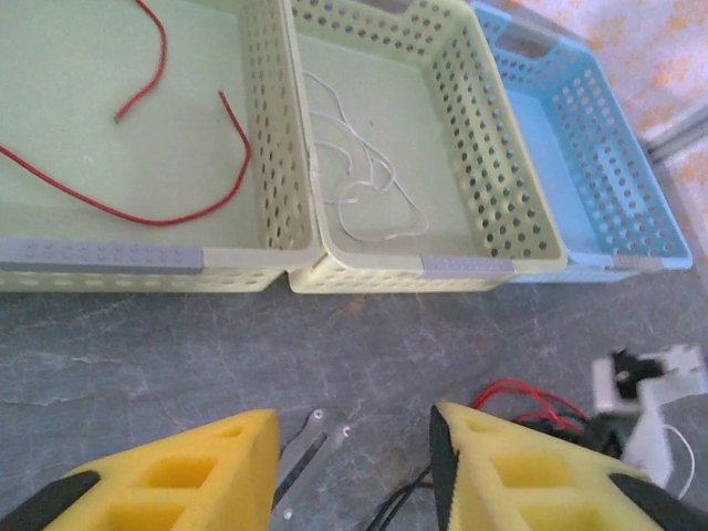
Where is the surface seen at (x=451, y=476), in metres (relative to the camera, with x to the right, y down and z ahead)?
(0.018, 0.036, 0.075)

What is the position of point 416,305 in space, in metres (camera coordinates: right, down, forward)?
(0.056, 0.033, 0.361)

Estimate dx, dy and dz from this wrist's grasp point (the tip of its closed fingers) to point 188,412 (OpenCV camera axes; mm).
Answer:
(-95, 51, 161)

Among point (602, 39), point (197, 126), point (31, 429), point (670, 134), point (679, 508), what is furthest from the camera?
point (670, 134)

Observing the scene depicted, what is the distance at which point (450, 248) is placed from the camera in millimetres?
397

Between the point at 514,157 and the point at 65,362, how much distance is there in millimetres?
362

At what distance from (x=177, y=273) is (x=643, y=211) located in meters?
0.493

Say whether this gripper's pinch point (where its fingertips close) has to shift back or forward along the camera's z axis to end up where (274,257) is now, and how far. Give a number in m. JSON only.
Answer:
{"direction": "forward", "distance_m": 0.132}

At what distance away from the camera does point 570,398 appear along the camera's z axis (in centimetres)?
40.0

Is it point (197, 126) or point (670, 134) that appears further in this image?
point (670, 134)

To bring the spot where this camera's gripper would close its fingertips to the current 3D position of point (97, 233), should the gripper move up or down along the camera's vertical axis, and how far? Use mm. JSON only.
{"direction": "up", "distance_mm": 55}

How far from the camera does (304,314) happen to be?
1.026ft

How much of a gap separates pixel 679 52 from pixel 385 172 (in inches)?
18.94

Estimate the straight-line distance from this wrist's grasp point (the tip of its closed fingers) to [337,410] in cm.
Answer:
20.9

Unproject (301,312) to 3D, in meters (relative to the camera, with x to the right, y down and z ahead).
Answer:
(-0.034, 0.033, 0.312)

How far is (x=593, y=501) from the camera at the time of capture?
0.187ft

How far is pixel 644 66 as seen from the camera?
1.929 feet

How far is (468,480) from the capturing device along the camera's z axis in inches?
2.54

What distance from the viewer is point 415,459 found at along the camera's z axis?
0.307m

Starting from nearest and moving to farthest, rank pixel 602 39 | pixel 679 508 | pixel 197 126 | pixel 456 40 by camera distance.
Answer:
1. pixel 679 508
2. pixel 197 126
3. pixel 456 40
4. pixel 602 39

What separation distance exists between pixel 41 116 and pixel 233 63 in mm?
156

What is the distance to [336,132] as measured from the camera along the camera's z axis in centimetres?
39.0

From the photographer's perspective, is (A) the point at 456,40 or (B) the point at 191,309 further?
(A) the point at 456,40

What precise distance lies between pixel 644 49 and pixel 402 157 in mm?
405

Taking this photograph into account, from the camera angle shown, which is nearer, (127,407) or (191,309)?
(127,407)

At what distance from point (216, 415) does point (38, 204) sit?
0.542ft

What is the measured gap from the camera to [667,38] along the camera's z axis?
549mm
